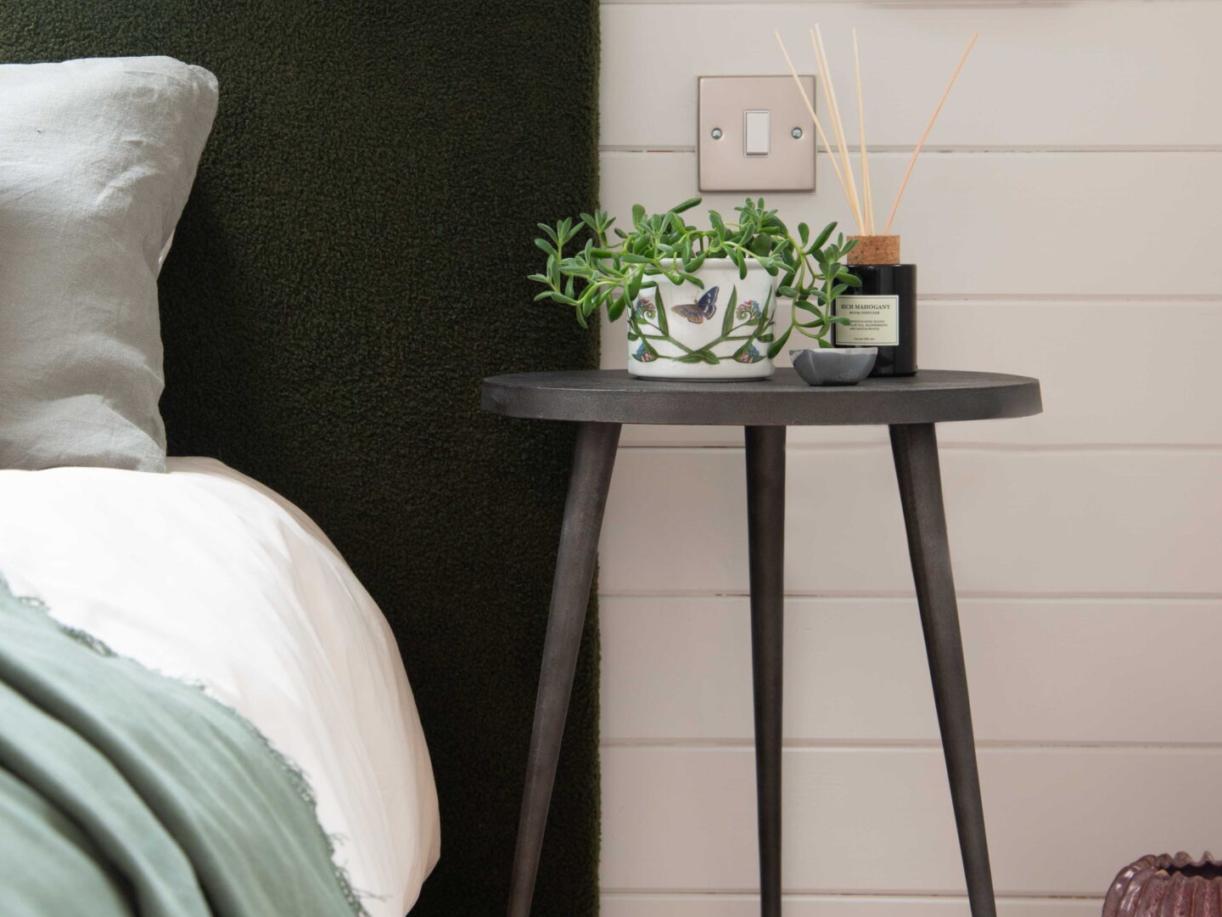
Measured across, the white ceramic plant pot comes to 0.10 m.
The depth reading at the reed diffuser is 1.54 m.
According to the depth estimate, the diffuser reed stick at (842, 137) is 1.69 m from the camera.
